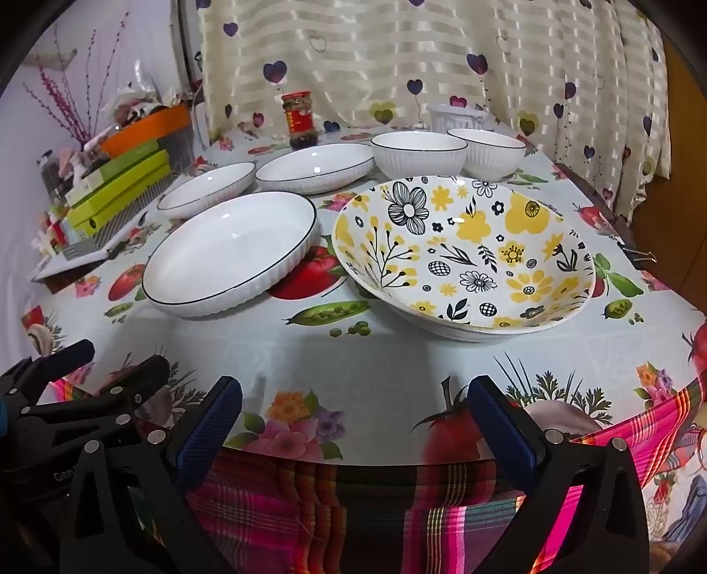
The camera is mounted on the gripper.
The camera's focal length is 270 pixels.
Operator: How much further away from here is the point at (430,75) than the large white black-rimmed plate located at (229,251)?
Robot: 24.7 cm
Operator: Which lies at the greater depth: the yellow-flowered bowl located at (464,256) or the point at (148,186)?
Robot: The point at (148,186)
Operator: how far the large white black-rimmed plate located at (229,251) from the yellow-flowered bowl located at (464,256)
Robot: 21.4 cm
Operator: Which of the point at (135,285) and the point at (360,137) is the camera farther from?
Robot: The point at (360,137)
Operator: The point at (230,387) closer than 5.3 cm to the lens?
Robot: No
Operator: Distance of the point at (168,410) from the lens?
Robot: 13.4 cm
